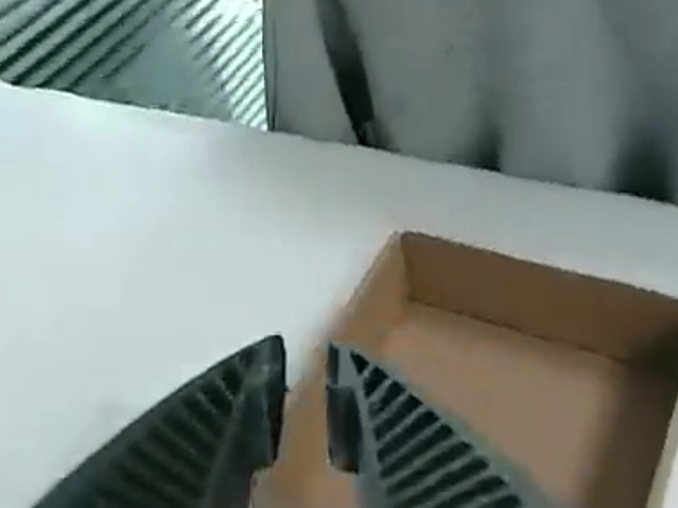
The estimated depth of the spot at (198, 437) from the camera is 4.3 inches.
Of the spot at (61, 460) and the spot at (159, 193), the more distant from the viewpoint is the spot at (159, 193).
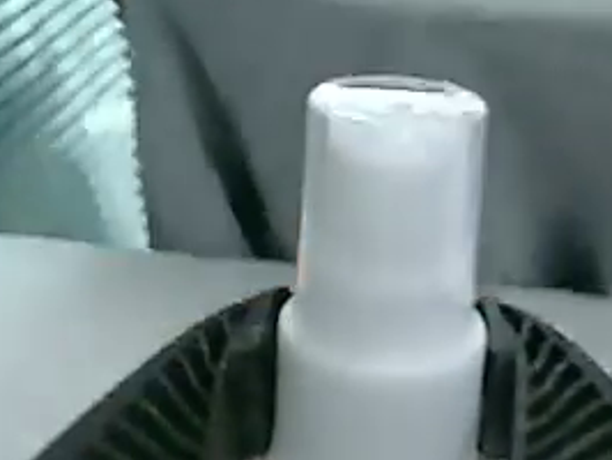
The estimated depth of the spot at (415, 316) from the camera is 4.8 inches.
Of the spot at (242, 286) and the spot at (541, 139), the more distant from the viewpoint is the spot at (242, 286).
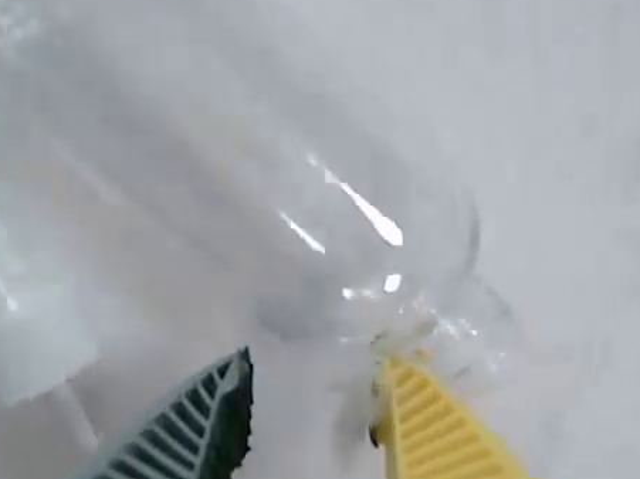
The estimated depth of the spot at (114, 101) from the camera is 5.2 inches.
